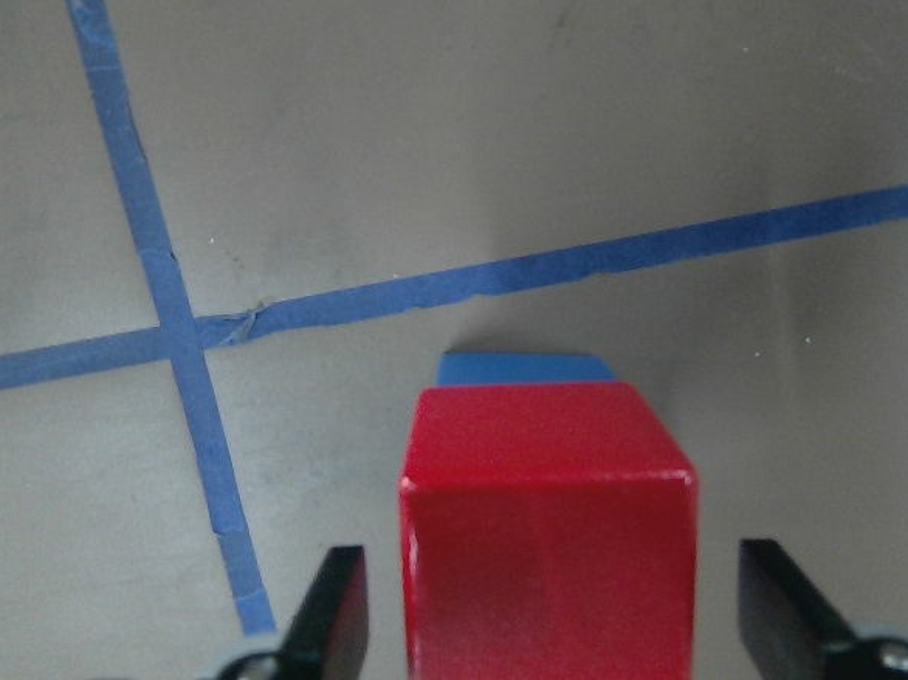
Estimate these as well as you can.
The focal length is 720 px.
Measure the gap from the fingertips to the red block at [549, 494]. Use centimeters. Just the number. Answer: 4.7
